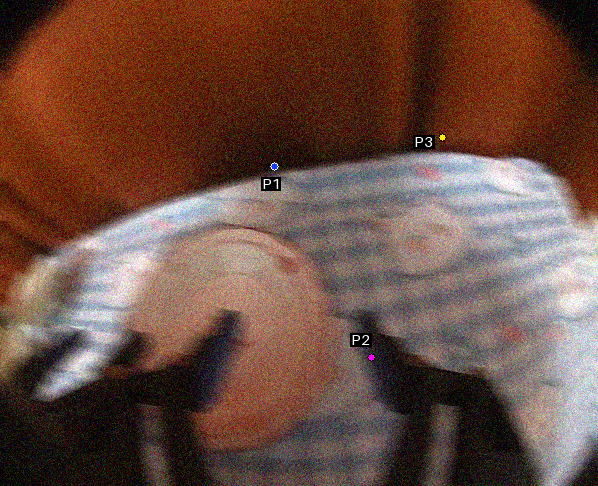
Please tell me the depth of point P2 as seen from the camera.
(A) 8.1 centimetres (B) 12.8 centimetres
A
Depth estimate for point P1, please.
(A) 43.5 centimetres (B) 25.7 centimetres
B
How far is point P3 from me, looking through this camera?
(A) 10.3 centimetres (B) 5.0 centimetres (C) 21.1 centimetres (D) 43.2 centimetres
C
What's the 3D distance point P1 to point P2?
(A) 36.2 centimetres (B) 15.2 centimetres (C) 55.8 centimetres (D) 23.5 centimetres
D
